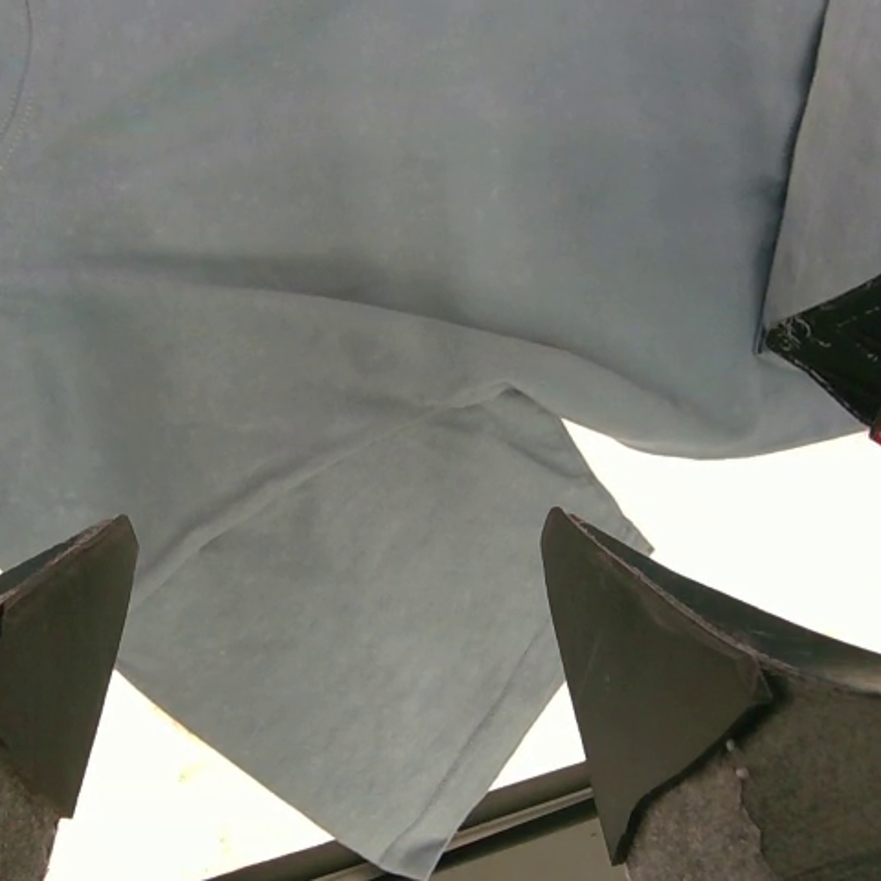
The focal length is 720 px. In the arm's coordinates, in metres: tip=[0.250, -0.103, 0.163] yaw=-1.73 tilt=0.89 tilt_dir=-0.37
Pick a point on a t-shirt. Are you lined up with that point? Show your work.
T-shirt: pixel (351, 239)
Where the gripper would land if lowered straight down: (249, 485)
Error right in the image: about 0.044 m
Error up in the image: about 0.103 m
Image right, in the arm's axes = (cos(yaw), sin(yaw)) = (cos(-1.73), sin(-1.73)) = (-0.159, -0.987)
Image up, in the arm's axes = (-sin(yaw), cos(yaw)) = (0.987, -0.159)
Move = error right * image right + error up * image up = 0.044 * (-0.159, -0.987) + 0.103 * (0.987, -0.159) = (0.095, -0.060) m
Goal = tip + move = (0.250, -0.103) + (0.095, -0.060) = (0.345, -0.163) m
Distance to move = sqrt(0.095^2 + (-0.060)^2) = 0.112 m
Lined up (within 0.02 m)? 0.112 >= 0.02, so no
